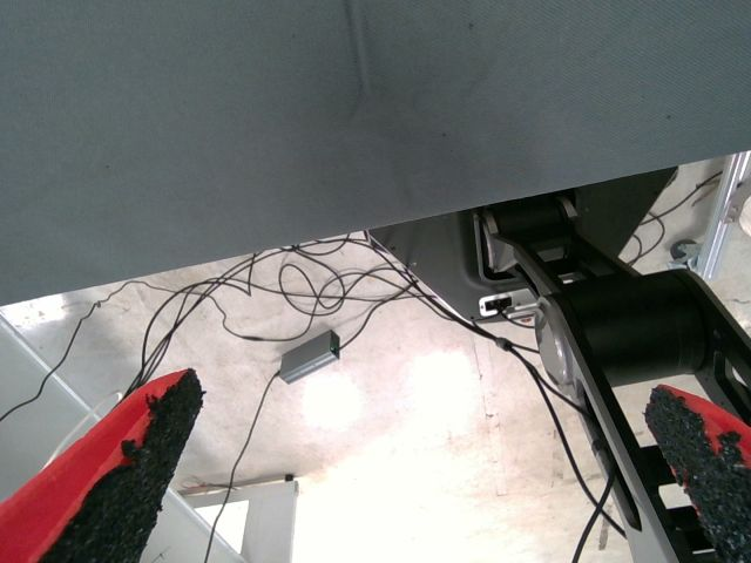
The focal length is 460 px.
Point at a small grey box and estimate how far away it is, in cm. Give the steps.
Pixel: (309, 355)
Edges: (279, 372), (339, 342)
Apparent span = √((339 − 279)² + (372 − 342)²) = 67 px
True span ≈ 20.5 cm
Distance from the camera = focal length × true span / apparent span = 460 × 20.5 / 67 = 140.7 cm
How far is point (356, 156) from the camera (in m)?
0.210
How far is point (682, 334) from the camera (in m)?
0.471
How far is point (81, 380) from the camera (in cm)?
143.9
